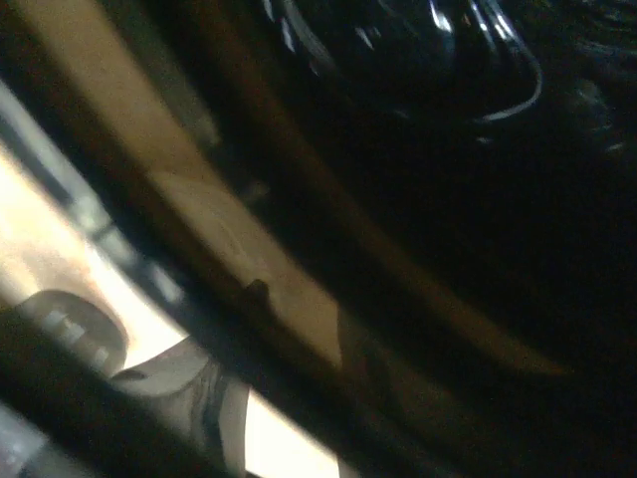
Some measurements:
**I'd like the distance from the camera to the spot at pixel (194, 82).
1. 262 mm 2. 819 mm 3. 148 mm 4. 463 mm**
3. 148 mm

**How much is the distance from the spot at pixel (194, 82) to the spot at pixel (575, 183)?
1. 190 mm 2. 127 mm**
2. 127 mm

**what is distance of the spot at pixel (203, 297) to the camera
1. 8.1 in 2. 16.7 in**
1. 8.1 in

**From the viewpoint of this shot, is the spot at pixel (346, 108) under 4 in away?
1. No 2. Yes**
1. No

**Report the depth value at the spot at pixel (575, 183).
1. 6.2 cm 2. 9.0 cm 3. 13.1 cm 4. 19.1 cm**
3. 13.1 cm

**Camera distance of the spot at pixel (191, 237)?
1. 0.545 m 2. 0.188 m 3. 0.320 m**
2. 0.188 m

